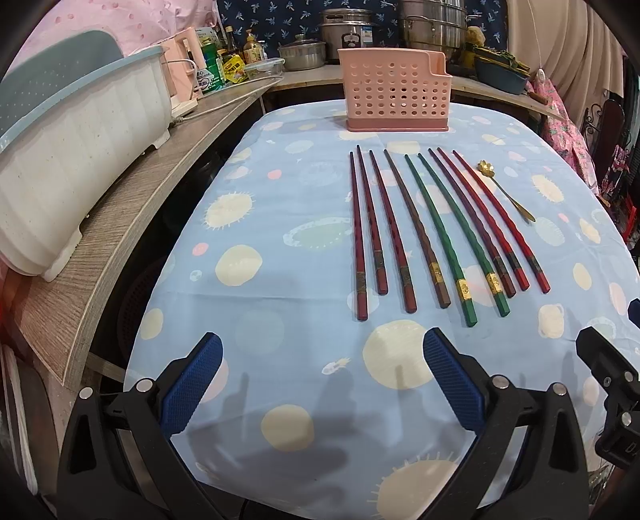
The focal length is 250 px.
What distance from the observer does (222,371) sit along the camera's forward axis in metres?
0.161

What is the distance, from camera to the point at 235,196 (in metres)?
0.295

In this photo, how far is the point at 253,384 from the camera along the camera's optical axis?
15.4cm

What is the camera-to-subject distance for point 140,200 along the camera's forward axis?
0.216 metres

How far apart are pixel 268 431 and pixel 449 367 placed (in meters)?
0.121

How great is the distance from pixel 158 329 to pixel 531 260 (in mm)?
365

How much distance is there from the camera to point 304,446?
123 millimetres

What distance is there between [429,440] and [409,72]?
1.437 ft

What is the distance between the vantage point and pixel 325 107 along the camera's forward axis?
472 mm

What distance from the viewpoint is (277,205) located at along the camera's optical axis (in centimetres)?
26.9

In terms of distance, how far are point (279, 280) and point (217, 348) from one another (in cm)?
10.6

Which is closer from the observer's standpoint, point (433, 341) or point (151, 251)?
point (433, 341)

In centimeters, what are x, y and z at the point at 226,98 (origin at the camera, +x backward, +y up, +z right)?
(-46.3, 38.4, -22.5)

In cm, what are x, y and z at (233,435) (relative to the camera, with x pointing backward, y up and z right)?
(-12.9, -12.1, -6.0)

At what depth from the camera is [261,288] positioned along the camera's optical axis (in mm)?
204

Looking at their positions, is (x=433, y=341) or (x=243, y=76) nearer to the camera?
(x=433, y=341)

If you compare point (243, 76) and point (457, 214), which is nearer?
point (457, 214)
